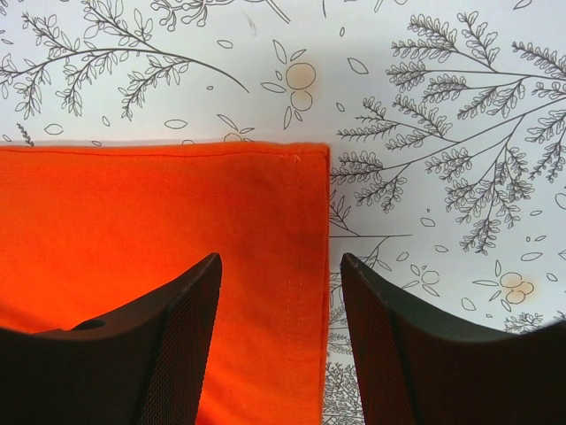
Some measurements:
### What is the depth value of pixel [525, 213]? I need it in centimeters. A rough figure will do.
15 cm

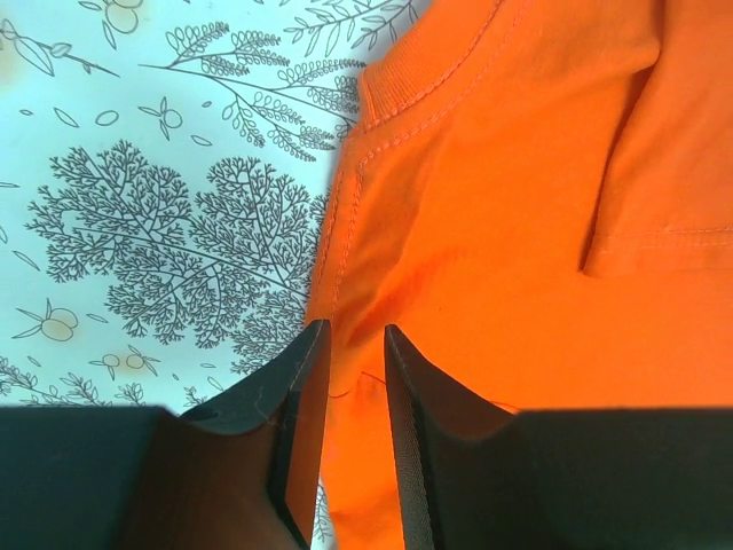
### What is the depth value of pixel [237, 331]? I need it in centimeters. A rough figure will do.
18 cm

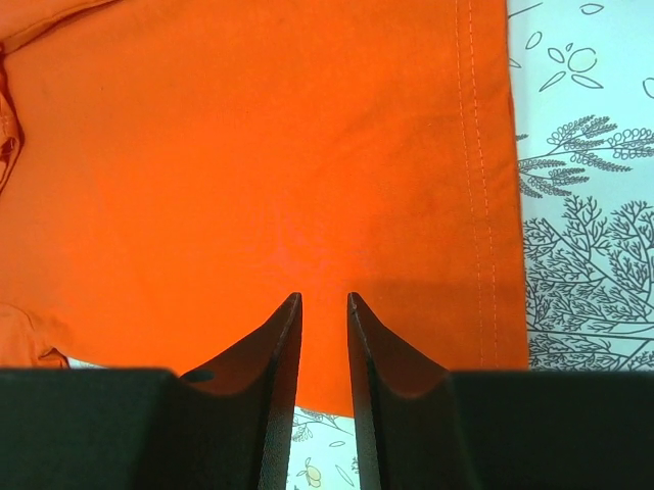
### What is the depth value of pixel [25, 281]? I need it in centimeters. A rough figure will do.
37 cm

